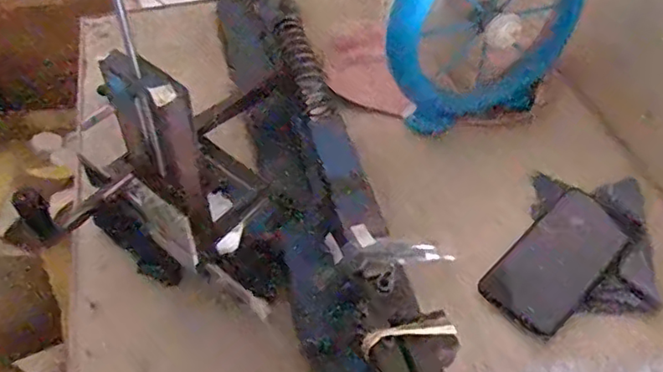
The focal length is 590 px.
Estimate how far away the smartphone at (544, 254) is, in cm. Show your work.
Opposite edges: (606, 212), (507, 315)
Physical size across the line of sight ≈ 13.8 cm
Apparent size = √((606 - 507)² + (315 - 212)²) = 143 px
Distance from the camera = focal length × physical size / apparent size = 590 × 13.8 / 143 = 56.9 cm
